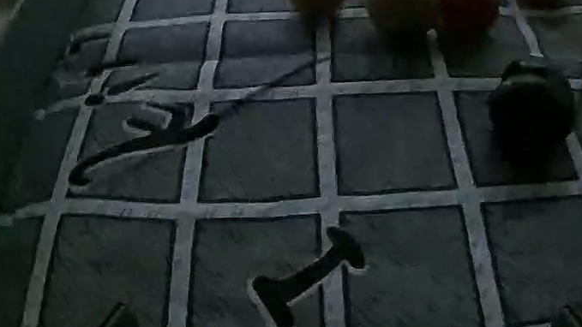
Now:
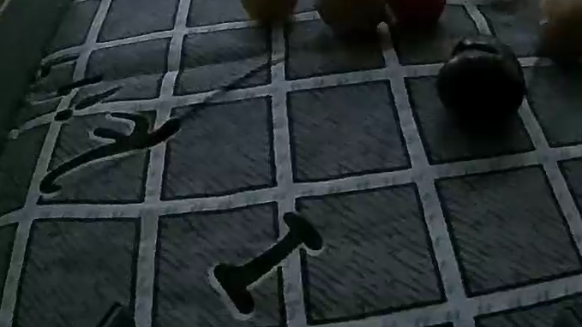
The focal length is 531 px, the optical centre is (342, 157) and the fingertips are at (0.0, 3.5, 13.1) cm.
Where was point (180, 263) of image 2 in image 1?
[217, 272]
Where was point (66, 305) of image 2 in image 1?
[95, 308]
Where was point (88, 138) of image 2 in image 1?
[121, 128]
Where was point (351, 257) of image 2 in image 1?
[392, 278]
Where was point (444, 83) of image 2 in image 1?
[496, 104]
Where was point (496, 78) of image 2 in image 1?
[549, 104]
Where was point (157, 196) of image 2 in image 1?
[194, 198]
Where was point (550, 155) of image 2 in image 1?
out of view
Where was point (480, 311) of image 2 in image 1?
out of view
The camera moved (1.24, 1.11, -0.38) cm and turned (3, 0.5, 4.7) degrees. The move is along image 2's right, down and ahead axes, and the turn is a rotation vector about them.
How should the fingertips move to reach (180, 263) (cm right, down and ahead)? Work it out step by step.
In image 1: (217, 272)
Lens distortion: small
Corrected for the turn = (217, 272) rotated by (-3, -0.5, -4.7) degrees = (222, 312)
Shift in y = 312 - 263 = 49 px
Pixels from centre = 312 - 157 = 155 px
Depth = (focal length * move down - pixels from centre * move ahead) / shift = (531 * 1.11 - 155 * (-0.38)) / 49 = (589.41 - (-58.9)) / 49 = 648.31 / 49 = 13.2 cm
Right of the camera ~ -4.2 cm
Down from the camera ~ 2.8 cm
From the fingertips = (right, down, depth) - fingertips = (-4.2, 2.8, 13.2) - (0.0, 3.5, 13.1) = (-4.2, -0.7, 0.1) cm
Between the fingers? maybe
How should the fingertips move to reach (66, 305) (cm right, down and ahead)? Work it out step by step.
In image 1: (95, 308)
Lens distortion: large, but it has little effect on this depth
Corrected for the turn = (95, 308) rotated by (-3, -0.5, -4.7) degrees = (100, 360)
Shift in y = 360 - 305 = 55 px
Pixels from centre = 360 - 157 = 203 px
Depth = (focal length * move down - pixels from centre * move ahead) / shift = (531 * 1.11 - 203 * (-0.38)) / 55 = (589.41 - (-77.14)) / 55 = 666.55 / 55 = 12.1 cm
Right of the camera ~ -7.2 cm
Down from the camera ~ 3.8 cm
From the fingertips = (right, down, depth) - fingertips = (-7.2, 3.8, 12.1) - (0.0, 3.5, 13.1) = (-7.2, 0.3, -1.0) cm
Between the fingers? no
